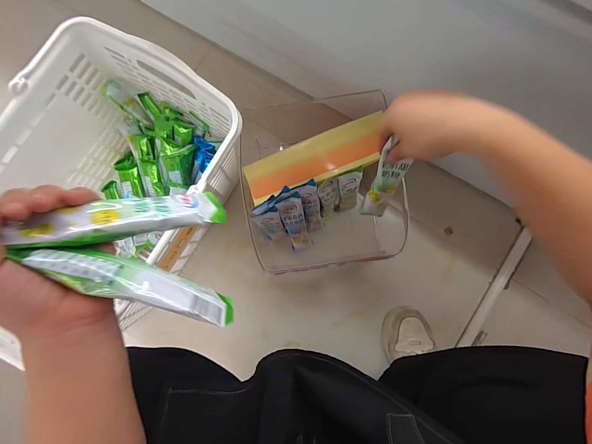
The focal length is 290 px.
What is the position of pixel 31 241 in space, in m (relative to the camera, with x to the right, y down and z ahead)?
(-0.165, 0.012, 0.179)

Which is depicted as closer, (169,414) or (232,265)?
(169,414)

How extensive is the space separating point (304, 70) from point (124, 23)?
0.49 m

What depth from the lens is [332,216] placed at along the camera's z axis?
0.60 meters

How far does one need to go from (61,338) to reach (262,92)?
0.58 m

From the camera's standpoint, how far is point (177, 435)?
26.6cm

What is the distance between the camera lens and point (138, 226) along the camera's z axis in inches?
8.28

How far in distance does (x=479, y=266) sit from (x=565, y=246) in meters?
0.39

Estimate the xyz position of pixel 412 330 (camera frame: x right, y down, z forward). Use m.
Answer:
(0.220, 0.205, 0.541)

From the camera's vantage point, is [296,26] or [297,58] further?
[297,58]

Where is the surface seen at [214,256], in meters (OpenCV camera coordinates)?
(-0.170, 0.072, 0.601)

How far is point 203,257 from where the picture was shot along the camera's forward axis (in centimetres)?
59.6

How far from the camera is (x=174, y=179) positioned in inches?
19.55

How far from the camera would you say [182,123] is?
0.50m

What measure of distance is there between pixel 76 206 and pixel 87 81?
1.262 ft

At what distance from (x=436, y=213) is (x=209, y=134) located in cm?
48.7

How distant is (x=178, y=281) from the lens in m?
0.21

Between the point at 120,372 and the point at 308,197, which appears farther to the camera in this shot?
the point at 308,197

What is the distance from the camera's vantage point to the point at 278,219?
473 mm

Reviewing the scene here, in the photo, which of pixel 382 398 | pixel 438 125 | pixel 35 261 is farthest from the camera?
pixel 382 398

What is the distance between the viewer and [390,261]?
0.59 m

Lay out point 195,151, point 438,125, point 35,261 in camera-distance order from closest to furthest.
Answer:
point 35,261
point 438,125
point 195,151

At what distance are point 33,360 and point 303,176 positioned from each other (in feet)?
1.25
